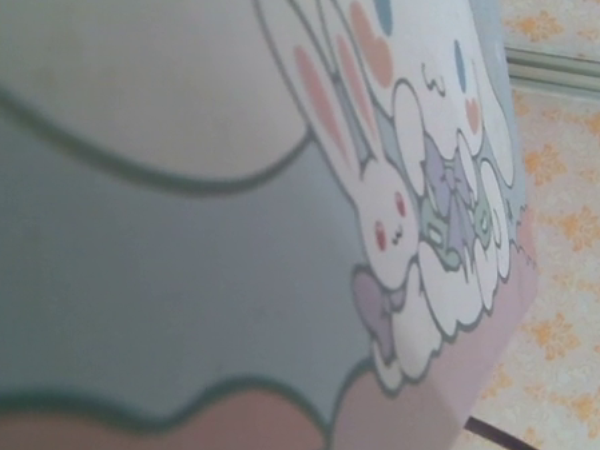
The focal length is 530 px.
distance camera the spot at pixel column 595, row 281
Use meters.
Roughly 0.667 m
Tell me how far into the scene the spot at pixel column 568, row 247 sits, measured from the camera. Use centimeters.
Roughly 68.3 cm
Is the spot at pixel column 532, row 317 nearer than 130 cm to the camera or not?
Yes
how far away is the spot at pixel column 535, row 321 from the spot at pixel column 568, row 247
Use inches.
Roughly 4.1 in
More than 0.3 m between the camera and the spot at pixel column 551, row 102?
Yes
